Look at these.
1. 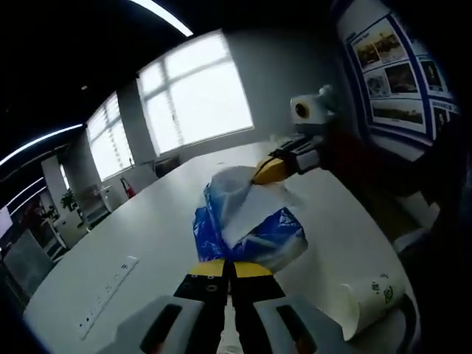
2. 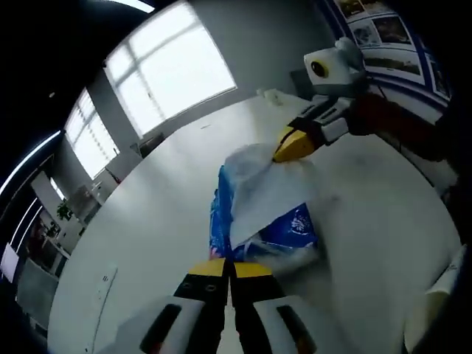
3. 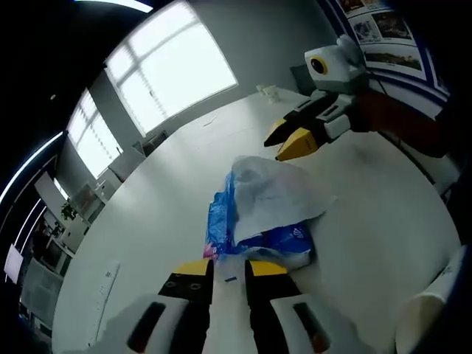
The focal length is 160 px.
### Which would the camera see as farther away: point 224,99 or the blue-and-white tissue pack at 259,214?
point 224,99

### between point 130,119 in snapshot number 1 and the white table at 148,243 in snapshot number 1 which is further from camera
point 130,119 in snapshot number 1

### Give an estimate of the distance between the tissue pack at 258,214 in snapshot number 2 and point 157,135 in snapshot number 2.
about 2.45 m

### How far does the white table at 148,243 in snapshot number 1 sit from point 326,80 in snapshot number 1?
about 2.50 m

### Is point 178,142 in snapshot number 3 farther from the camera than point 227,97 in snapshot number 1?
no

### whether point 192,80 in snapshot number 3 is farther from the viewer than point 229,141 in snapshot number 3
yes

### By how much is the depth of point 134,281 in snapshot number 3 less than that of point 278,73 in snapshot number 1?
1.44 m

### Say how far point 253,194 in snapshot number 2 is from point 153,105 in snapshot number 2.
about 2.57 m

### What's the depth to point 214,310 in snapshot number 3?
about 0.13 m

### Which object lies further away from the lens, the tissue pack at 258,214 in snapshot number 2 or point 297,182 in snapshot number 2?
point 297,182 in snapshot number 2

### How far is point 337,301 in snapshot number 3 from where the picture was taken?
about 0.09 m

